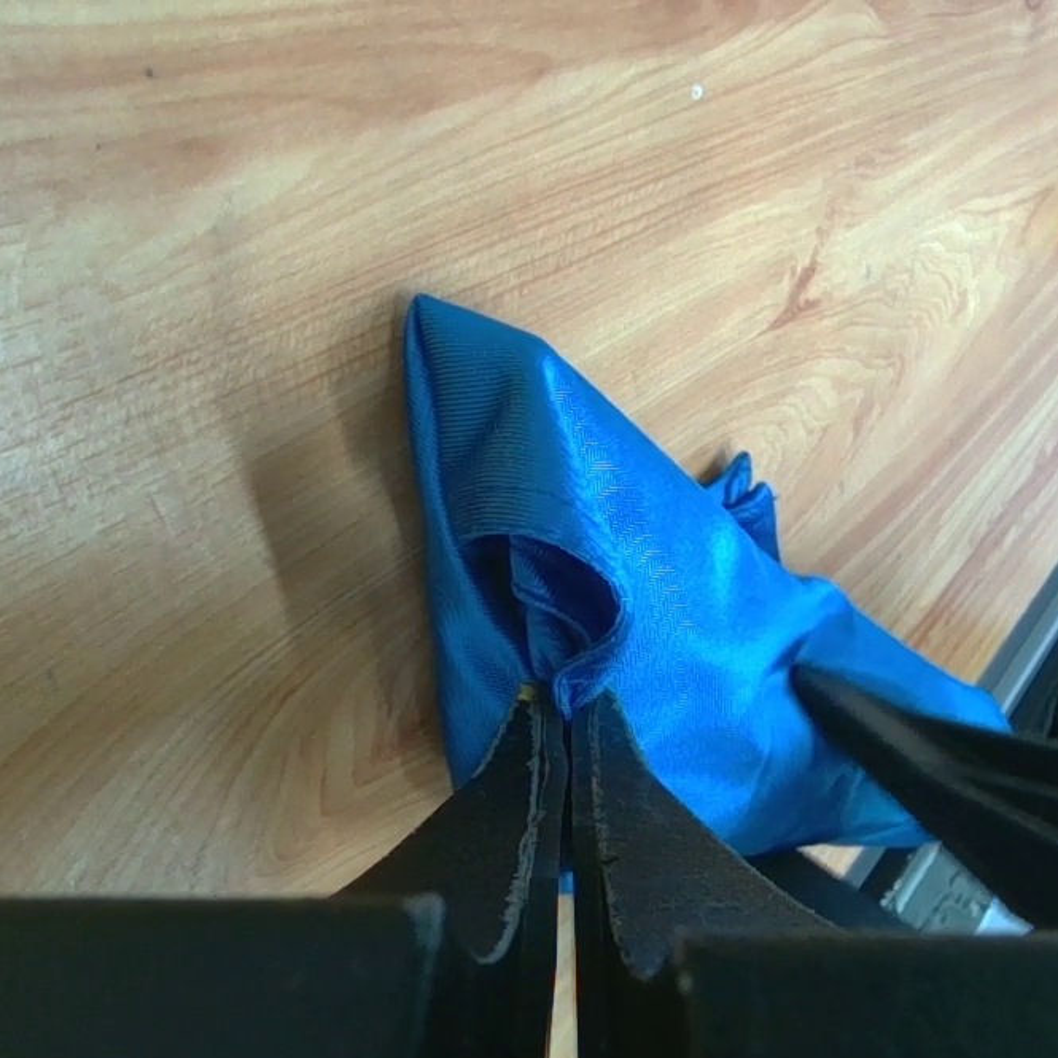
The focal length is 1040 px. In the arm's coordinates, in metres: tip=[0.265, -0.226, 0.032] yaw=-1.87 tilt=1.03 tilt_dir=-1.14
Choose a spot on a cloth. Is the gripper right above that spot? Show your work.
Cloth: pixel (613, 586)
Where the gripper would land: (463, 679)
Error right in the picture ≈ 0.004 m
Error up in the picture ≈ 0.019 m
Picture right, in the arm's axes = (cos(yaw), sin(yaw)) = (cos(-1.87), sin(-1.87)) = (-0.295, -0.956)
Picture up, in the arm's axes = (-sin(yaw), cos(yaw)) = (0.956, -0.295)
Move = error right × picture right + error up × picture up = 0.004 × (-0.295, -0.956) + 0.019 × (0.956, -0.295) = (0.017, -0.009) m
Goal = tip + move = (0.265, -0.226) + (0.017, -0.009) = (0.282, -0.235) m
Distance to move = √(0.017² + (-0.009)²) = 0.019 m
Lined up (within 0.02 m)? 0.019 < 0.02, so yes
